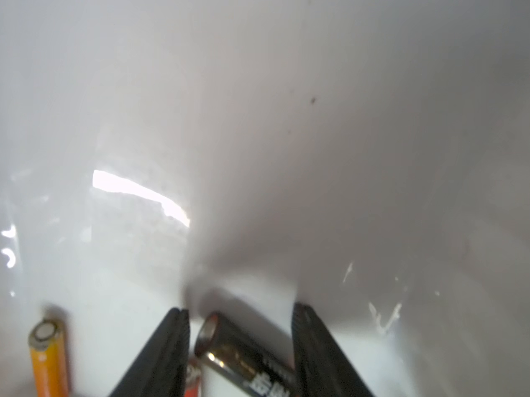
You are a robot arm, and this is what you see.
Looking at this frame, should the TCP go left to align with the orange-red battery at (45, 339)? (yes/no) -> yes
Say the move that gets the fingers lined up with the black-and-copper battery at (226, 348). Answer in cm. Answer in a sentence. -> The move is 0.5 centimetres to the left and 0.1 centimetres down.
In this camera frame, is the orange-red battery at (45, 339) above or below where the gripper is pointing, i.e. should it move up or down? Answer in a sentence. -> Go down to aim at the orange-red battery at (45, 339).
